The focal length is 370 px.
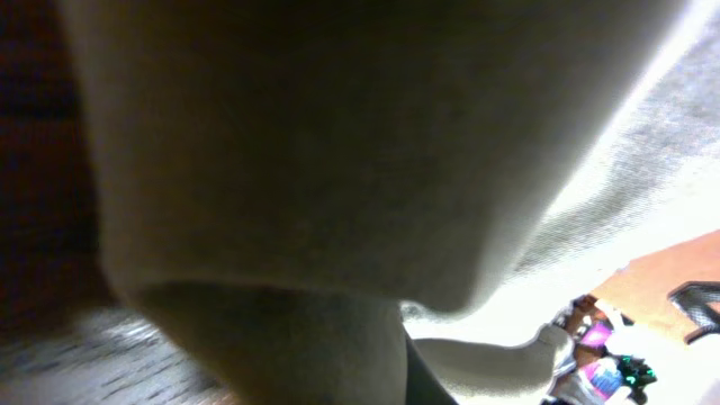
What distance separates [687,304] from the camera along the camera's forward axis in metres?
0.19
